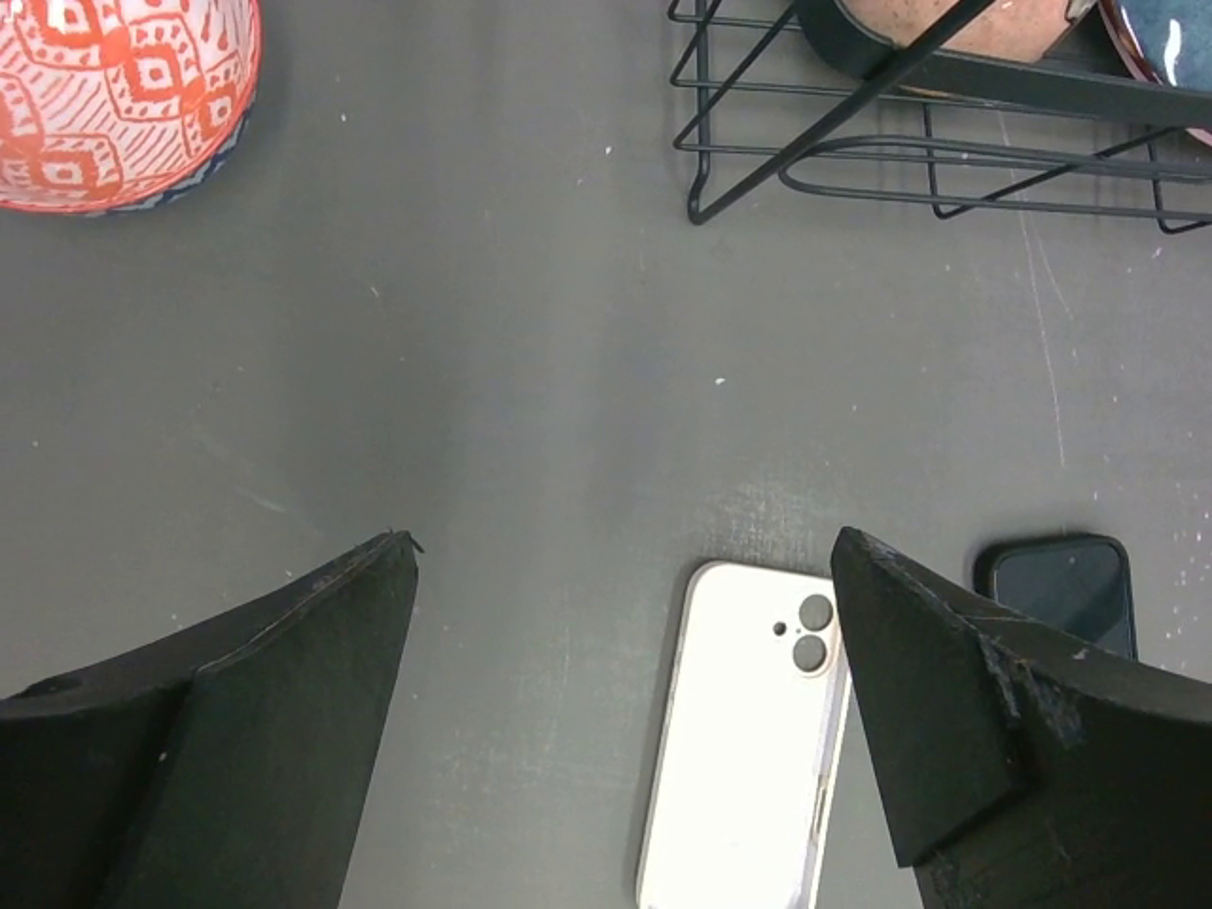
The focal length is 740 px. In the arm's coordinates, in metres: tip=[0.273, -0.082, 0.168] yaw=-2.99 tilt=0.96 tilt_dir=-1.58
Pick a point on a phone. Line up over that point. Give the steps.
Phone: at (760, 690)
Spot straight below the gripper: (539, 530)
Offset right in the picture ≈ 0.095 m
Offset up in the picture ≈ -0.069 m
Picture right, in the arm's axes = (cos(yaw), sin(yaw)) = (cos(-2.99), sin(-2.99)) = (-0.989, -0.151)
Picture up, in the arm's axes = (-sin(yaw), cos(yaw)) = (0.151, -0.989)
Move = offset right · picture right + offset up · picture up = 0.095 · (-0.989, -0.151) + (-0.069) · (0.151, -0.989) = (-0.104, 0.054) m
New position = tip + move = (0.273, -0.082) + (-0.104, 0.054) = (0.169, -0.028) m
Distance to move = √((-0.104)² + 0.054²) = 0.117 m
Lined up to begin with (within 0.02 m)? 0.117 ≥ 0.02, so no
